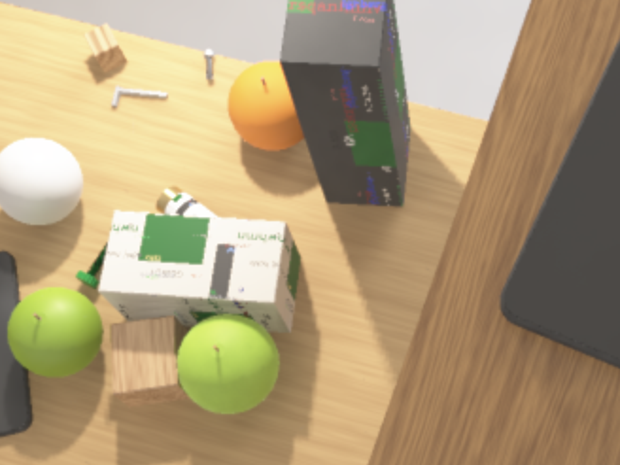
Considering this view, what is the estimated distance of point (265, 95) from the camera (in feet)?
2.903

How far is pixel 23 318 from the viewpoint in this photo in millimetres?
843

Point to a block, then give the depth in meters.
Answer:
[146, 360], 0.838 meters

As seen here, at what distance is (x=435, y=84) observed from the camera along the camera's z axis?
79.27 inches

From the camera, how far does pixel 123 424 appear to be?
34.02 inches

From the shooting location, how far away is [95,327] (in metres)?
0.856

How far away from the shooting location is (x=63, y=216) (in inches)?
36.07

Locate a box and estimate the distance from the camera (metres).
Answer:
[348, 82], 0.728 metres
